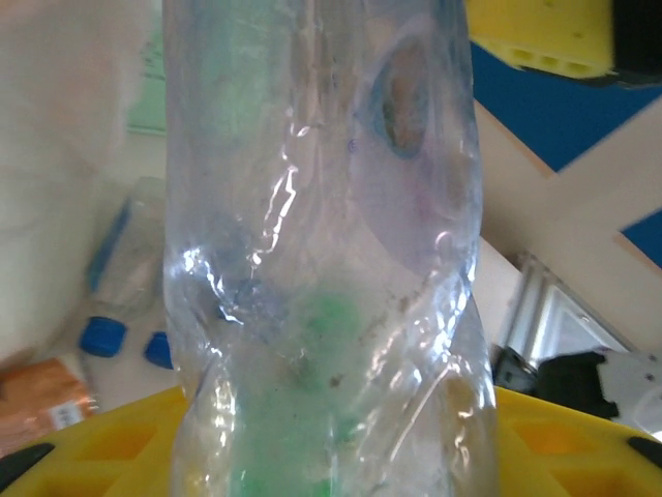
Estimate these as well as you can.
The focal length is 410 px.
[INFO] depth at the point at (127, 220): 0.40m
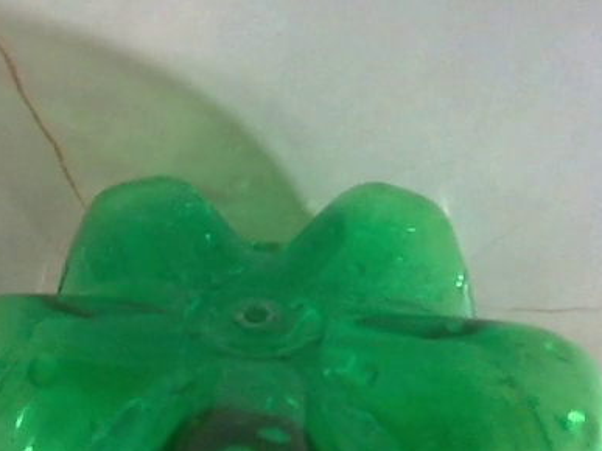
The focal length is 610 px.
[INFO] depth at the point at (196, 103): 0.08m
